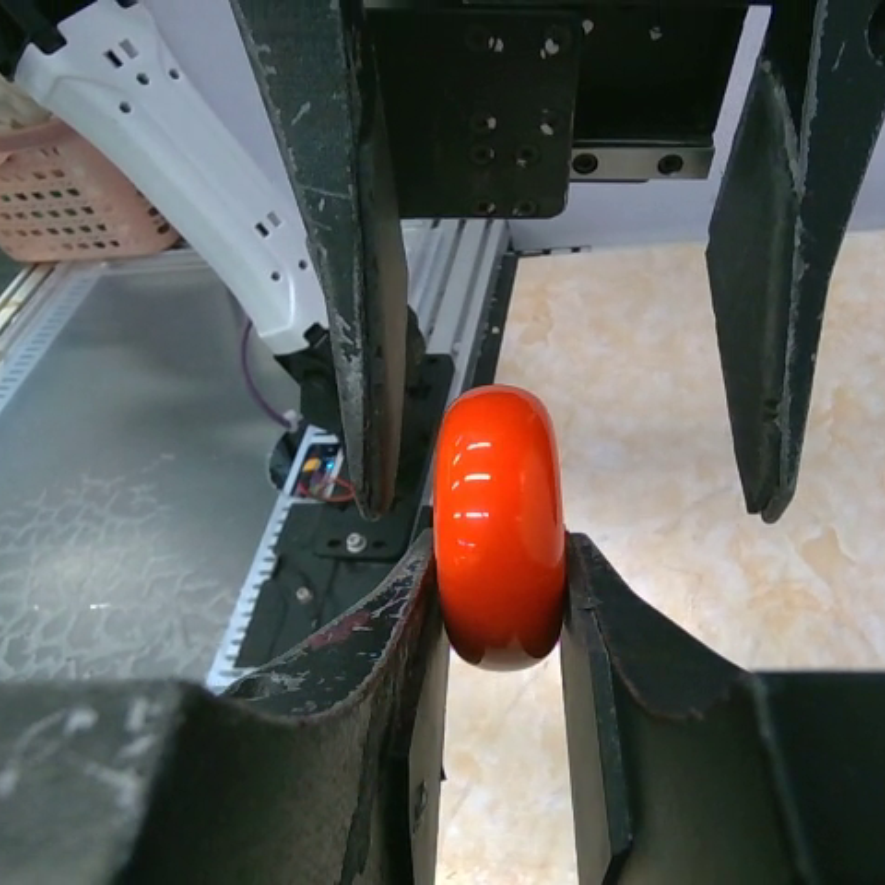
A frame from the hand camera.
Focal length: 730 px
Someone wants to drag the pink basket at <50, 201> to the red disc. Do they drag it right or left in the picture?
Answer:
Right.
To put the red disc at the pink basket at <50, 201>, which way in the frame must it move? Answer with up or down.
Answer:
Up.
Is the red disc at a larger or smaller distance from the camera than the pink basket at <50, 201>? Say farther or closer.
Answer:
Closer.
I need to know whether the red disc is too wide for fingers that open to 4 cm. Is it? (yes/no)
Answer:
No.
